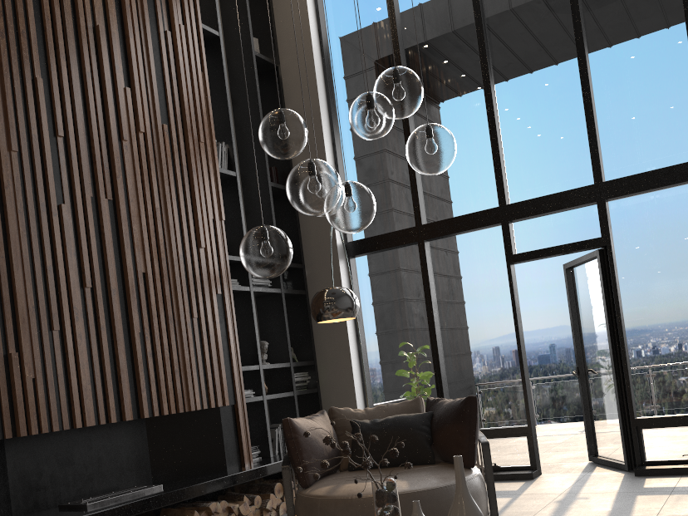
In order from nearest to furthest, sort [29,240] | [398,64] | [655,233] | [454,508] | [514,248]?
[454,508] < [29,240] < [655,233] < [514,248] < [398,64]

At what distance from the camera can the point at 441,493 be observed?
4458mm

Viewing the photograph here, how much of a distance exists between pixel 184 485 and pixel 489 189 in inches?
154

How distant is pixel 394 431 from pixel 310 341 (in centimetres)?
245

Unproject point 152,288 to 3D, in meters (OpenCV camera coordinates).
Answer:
(-1.46, 0.24, 5.52)

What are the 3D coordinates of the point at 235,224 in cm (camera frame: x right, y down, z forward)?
(-103, -31, 700)

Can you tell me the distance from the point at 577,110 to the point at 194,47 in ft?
11.2

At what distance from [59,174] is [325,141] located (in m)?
3.30

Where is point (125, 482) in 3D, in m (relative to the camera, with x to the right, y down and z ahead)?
(-1.71, 1.74, 5.47)

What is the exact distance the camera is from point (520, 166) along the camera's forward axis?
6.95 metres

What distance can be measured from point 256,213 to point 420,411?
2.91m

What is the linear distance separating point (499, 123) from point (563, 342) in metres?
18.0

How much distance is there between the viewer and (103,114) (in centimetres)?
552

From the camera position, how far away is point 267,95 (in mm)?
8123

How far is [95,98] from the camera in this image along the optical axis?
5475 mm

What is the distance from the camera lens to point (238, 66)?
777 cm

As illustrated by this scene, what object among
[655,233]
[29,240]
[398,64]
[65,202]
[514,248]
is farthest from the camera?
[398,64]

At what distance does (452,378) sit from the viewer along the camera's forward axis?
7.10 meters

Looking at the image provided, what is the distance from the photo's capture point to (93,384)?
4.88 m

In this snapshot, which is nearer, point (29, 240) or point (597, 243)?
point (29, 240)

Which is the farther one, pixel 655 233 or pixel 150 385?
pixel 655 233

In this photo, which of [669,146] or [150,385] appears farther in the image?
[669,146]

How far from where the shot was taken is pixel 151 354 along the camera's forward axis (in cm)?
538
